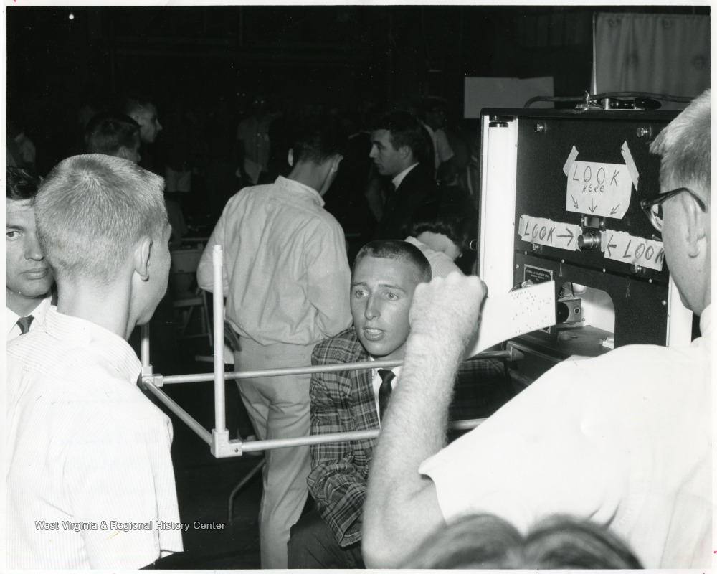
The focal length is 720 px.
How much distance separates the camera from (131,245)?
119 cm

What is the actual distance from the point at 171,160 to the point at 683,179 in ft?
19.6

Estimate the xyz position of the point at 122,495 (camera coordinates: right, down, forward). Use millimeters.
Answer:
(-336, 297, 1022)

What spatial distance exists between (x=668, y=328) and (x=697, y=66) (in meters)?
3.71

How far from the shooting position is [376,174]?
4.74m

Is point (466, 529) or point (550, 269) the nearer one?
point (466, 529)

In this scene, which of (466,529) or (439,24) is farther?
(439,24)

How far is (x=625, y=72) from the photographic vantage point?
4406 millimetres

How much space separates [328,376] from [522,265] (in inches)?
26.5

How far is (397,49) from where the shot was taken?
24.4ft

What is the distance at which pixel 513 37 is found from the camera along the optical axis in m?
7.16

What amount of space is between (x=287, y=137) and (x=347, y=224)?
7.11ft

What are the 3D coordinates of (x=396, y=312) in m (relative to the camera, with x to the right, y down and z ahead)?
(0.11, 0.07, 2.09)

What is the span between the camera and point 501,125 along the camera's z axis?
65.9 inches

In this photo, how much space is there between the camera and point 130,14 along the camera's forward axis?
6.42 metres

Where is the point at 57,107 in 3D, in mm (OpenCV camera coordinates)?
(-2511, -1499, 5984)

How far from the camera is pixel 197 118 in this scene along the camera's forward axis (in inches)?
283

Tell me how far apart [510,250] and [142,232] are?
90 cm

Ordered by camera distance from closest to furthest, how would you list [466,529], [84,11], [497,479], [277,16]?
[466,529]
[497,479]
[84,11]
[277,16]

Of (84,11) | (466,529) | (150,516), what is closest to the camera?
(466,529)

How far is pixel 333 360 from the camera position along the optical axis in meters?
2.18

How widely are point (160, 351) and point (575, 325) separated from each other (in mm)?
3256

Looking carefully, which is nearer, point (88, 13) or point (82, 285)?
point (82, 285)
